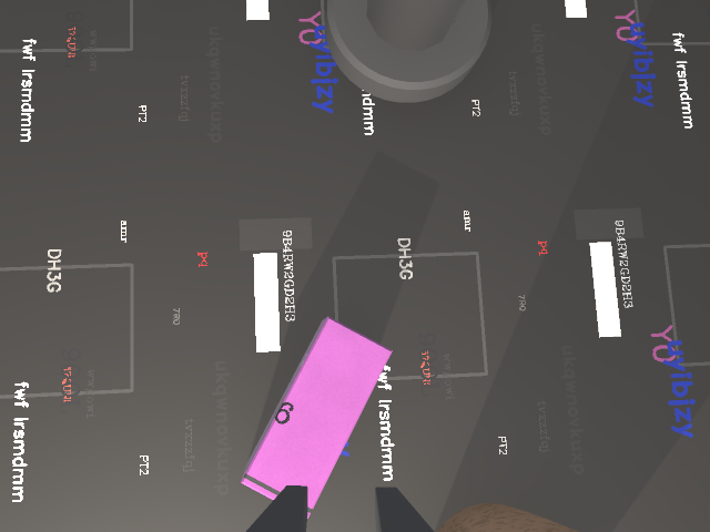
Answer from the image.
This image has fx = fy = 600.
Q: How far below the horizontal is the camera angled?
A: 80 deg.
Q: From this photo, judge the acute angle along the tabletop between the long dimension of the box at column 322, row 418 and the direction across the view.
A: 63 deg.
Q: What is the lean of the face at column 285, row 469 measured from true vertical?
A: 90 deg.
